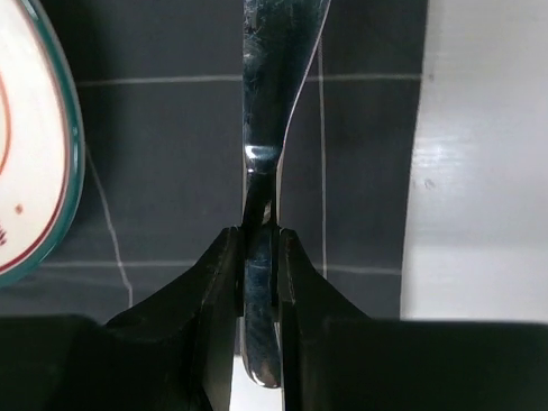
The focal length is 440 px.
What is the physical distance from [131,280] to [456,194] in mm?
157

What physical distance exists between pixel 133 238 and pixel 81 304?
0.05m

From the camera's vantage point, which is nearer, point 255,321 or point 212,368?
point 212,368

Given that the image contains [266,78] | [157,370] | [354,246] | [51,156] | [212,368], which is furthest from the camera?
[354,246]

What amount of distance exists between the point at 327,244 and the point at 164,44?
4.24 inches

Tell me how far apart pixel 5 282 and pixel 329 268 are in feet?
0.49

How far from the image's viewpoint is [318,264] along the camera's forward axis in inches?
8.11

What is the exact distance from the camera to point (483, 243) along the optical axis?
197mm

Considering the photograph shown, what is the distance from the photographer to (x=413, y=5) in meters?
0.14

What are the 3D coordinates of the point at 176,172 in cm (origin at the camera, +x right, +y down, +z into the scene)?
(-4.1, -1.4, 18.6)

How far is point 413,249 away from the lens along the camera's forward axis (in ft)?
0.66

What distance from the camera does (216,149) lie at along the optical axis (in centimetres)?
17.8

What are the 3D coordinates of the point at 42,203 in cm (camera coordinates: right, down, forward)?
(-9.7, -0.1, 18.4)

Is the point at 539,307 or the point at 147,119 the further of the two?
the point at 539,307

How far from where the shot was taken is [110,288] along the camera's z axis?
224 mm

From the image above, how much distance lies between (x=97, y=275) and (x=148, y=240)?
37 millimetres

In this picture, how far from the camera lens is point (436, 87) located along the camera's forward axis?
0.16 metres

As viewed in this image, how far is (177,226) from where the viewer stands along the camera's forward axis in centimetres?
20.2

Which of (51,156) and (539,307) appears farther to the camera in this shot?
(539,307)

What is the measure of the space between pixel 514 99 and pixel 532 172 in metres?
0.03

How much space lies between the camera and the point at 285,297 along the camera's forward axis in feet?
0.29

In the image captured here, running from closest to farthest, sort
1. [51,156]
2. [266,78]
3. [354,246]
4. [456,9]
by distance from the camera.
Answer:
[266,78] < [456,9] < [51,156] < [354,246]

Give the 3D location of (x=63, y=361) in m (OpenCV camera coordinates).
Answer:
(-0.016, 0.012, 0.034)
